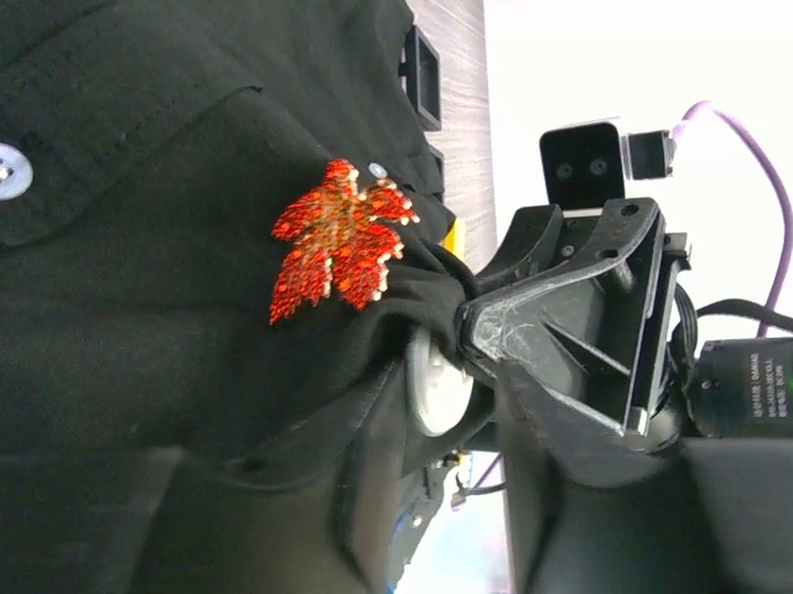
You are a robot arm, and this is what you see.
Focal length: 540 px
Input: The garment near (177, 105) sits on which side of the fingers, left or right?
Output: Going by the photo, left.
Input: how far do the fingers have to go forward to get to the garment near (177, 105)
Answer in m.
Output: 0.109 m or so.
